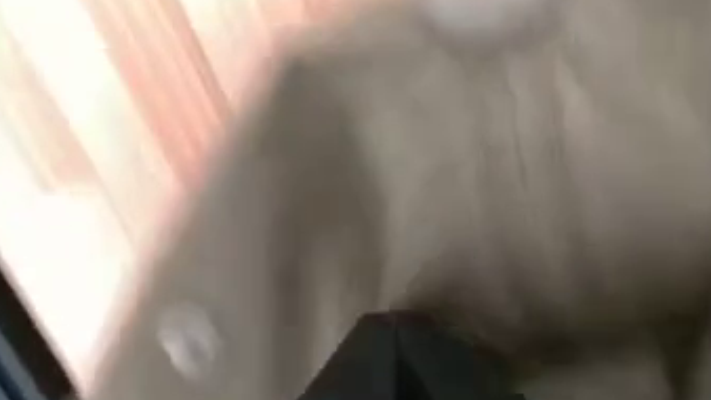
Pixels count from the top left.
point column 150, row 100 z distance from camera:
19.6 centimeters
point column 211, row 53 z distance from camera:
19.0 centimeters
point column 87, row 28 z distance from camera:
19.1 centimeters
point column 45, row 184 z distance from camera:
20.9 centimeters
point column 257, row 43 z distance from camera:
18.7 centimeters
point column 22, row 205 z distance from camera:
21.2 centimeters
